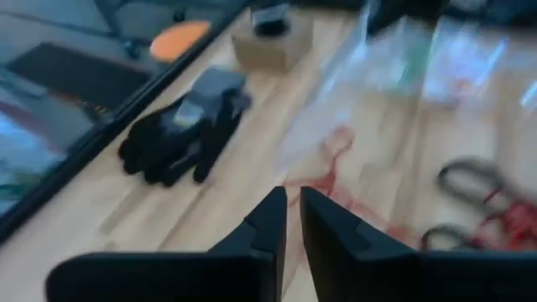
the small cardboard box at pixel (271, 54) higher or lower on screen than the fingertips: Higher.
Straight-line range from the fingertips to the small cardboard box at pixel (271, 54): 38.5 cm.
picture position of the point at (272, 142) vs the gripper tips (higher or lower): Higher.
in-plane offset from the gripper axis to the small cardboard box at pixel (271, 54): Left: 1.0 cm, then up: 5.7 cm.
